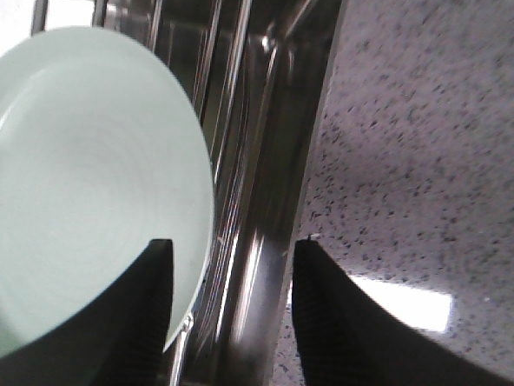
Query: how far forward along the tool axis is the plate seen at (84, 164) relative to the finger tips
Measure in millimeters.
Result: Approx. 120 mm.
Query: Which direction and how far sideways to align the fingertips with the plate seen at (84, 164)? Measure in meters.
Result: Left 0.082 m.
